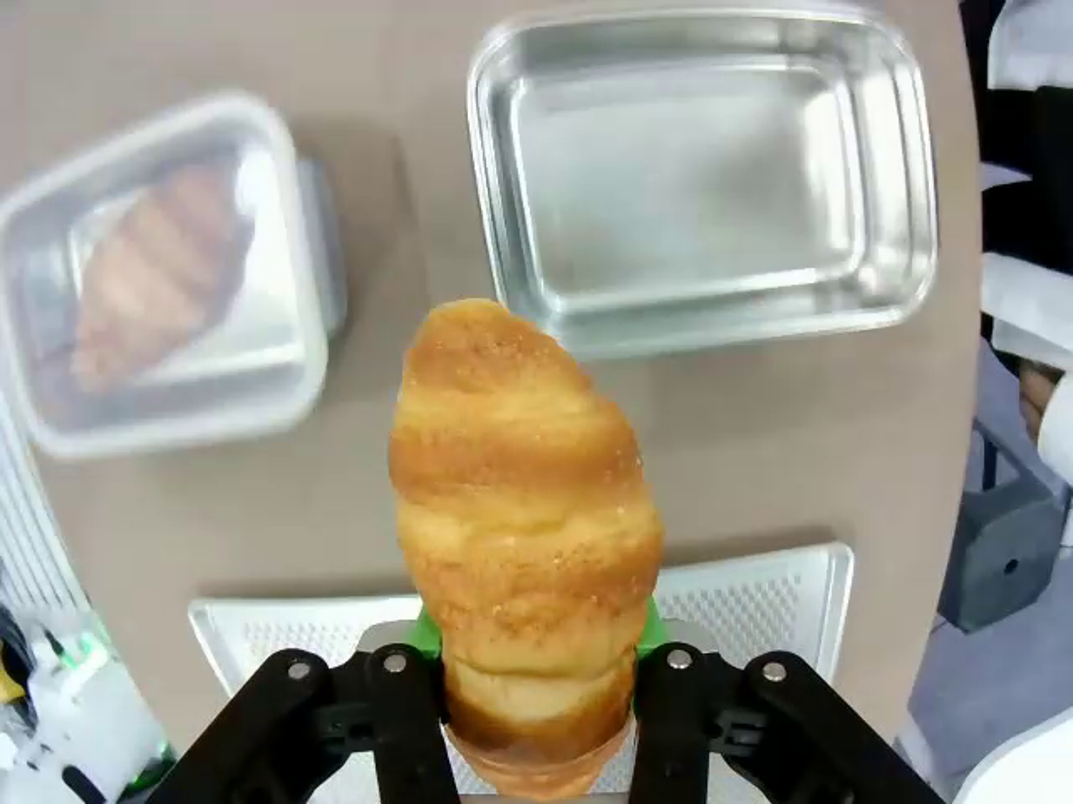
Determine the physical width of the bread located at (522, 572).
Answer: approx. 4.6 cm
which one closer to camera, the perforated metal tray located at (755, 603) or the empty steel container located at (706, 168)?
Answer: the empty steel container
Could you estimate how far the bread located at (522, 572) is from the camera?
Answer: approx. 9.7 cm
